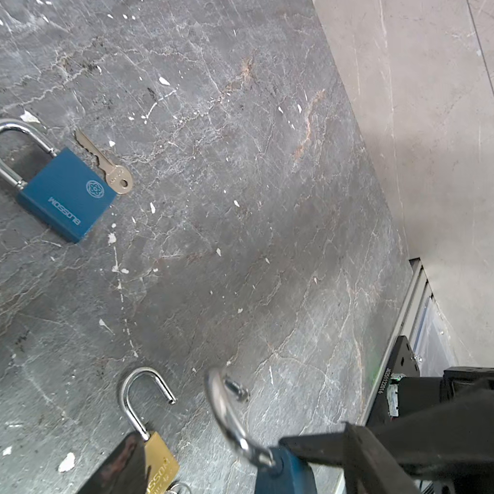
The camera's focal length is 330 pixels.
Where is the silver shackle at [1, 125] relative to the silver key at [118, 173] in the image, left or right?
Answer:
Left.
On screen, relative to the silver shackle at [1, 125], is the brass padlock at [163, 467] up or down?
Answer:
Down.
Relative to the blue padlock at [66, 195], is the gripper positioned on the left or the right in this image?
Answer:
Right.
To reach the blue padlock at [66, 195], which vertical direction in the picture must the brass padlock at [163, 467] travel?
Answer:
Up.
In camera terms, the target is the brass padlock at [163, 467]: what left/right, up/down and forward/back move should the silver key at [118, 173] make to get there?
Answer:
Right: 3.6 centimeters / down: 16.1 centimeters / back: 2.5 centimeters.
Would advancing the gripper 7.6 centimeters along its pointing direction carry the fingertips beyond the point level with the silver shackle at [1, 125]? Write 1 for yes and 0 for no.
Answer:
0
